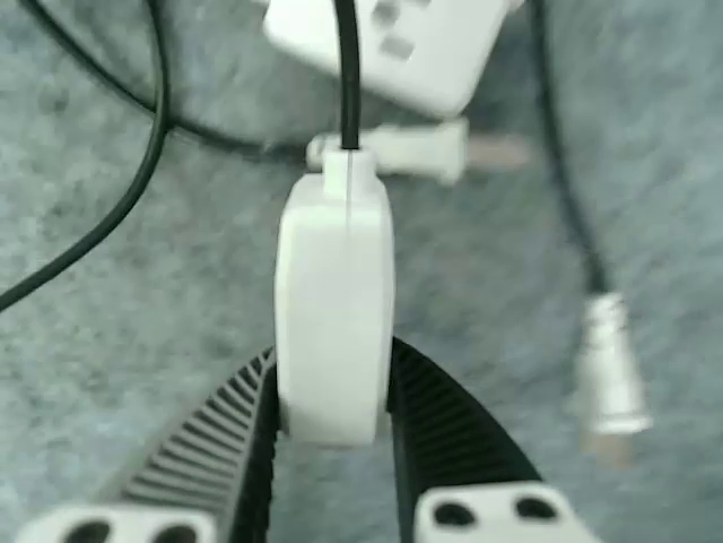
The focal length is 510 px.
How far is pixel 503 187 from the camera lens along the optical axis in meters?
0.144

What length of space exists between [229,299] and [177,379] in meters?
0.029

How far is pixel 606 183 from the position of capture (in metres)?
0.147

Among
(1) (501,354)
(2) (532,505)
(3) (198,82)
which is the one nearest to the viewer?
(2) (532,505)

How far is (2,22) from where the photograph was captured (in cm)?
12.5

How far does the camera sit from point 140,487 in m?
0.079

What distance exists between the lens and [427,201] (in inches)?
5.67

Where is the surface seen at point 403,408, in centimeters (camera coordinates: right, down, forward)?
(0.9, 2.7, 10.0)

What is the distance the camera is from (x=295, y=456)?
160mm

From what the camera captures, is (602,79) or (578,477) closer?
(602,79)

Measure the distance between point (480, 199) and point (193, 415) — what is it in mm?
95

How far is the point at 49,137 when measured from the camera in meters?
0.132

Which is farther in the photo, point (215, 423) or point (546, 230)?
point (546, 230)

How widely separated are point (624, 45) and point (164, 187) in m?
0.129

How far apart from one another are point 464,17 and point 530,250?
0.067 metres

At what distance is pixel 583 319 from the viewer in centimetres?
15.6

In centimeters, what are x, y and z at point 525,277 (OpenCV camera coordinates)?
(5.0, 0.2, 15.2)

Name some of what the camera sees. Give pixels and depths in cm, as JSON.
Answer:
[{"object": "white two-prong plug", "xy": [395, 151], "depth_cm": 12.5}, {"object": "white outlet socket", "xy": [336, 284], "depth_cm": 9.5}, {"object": "loose plug", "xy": [604, 379], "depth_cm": 14.6}]
